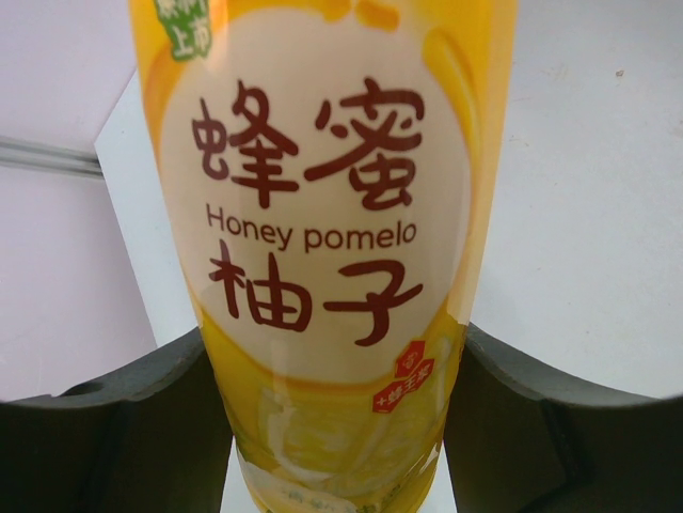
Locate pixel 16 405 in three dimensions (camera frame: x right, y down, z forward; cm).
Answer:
(-3.6, 1.6, 4.6)

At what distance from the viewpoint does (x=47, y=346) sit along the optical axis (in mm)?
526

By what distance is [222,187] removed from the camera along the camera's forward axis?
6.1 cm

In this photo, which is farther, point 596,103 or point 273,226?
point 596,103

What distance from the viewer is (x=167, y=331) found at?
55.3 centimetres

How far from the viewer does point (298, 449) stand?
0.294 feet

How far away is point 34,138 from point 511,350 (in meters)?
0.77

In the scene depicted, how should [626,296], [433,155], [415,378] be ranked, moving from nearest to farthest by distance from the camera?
[433,155]
[415,378]
[626,296]

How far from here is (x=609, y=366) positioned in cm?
26.2

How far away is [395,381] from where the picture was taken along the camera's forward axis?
0.263 feet

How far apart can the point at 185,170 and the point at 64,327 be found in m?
0.61

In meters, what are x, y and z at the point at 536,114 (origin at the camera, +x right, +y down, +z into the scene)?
(0.132, -0.100, 0.287)

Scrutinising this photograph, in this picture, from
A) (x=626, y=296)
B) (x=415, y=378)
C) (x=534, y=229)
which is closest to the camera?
(x=415, y=378)

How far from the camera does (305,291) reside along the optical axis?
0.219ft

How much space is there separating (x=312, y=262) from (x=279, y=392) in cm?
3.2

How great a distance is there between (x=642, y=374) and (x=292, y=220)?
280 mm

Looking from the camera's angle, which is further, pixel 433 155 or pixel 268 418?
pixel 268 418

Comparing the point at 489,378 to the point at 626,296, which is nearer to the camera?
the point at 489,378

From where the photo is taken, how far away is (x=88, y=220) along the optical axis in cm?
66.2

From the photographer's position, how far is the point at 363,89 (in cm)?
5.3

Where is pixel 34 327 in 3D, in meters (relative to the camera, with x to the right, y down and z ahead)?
(-0.397, 0.087, 0.528)

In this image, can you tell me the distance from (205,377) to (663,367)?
0.27 metres
